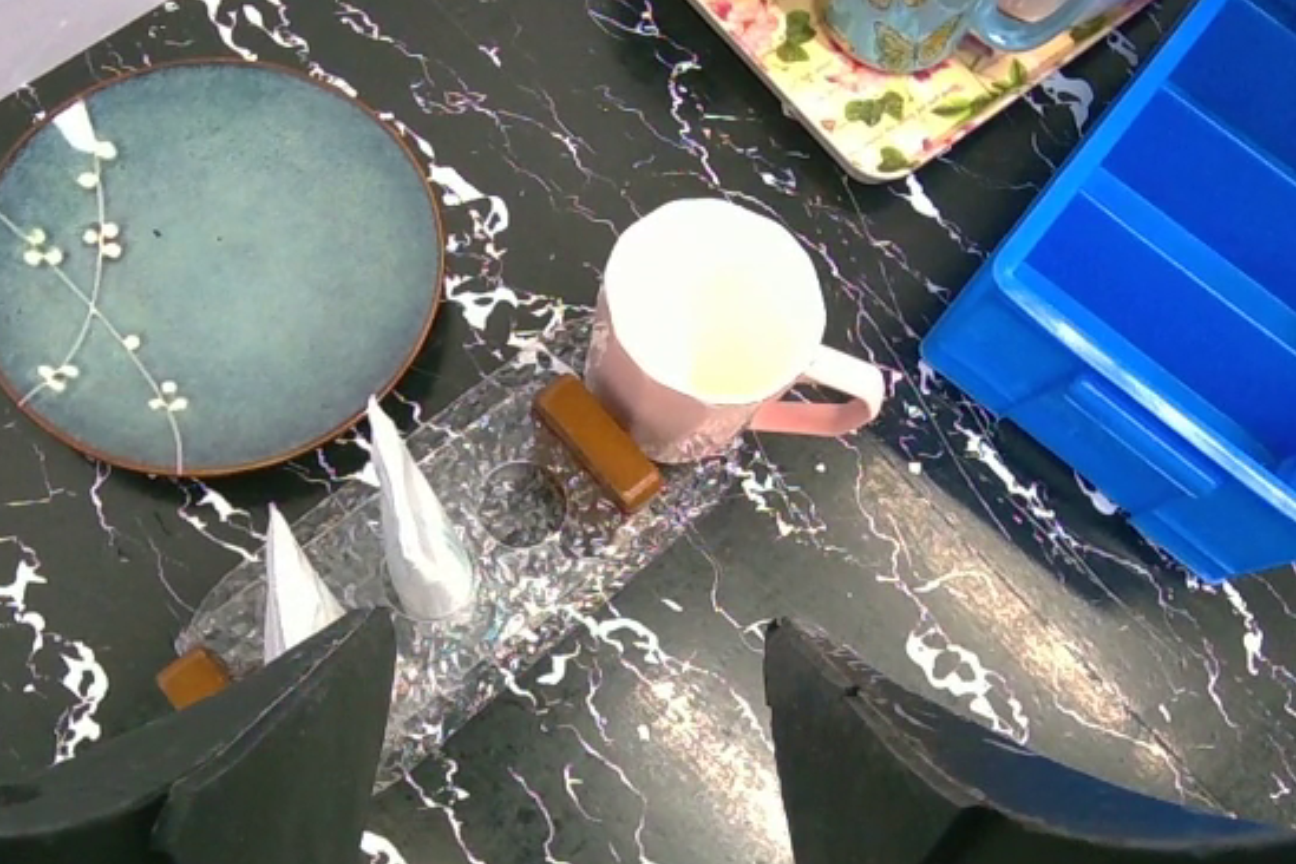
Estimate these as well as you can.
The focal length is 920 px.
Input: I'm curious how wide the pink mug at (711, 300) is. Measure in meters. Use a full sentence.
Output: Side to side, the width of the pink mug at (711, 300) is about 0.092 meters.
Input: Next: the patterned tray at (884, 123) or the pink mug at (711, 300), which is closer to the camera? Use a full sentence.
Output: In this photo, of the patterned tray at (884, 123) and the pink mug at (711, 300), the one closer to the camera is the pink mug.
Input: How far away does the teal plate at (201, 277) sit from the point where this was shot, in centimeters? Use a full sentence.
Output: The estimated depth of the teal plate at (201, 277) from the camera is 43.5 centimeters.
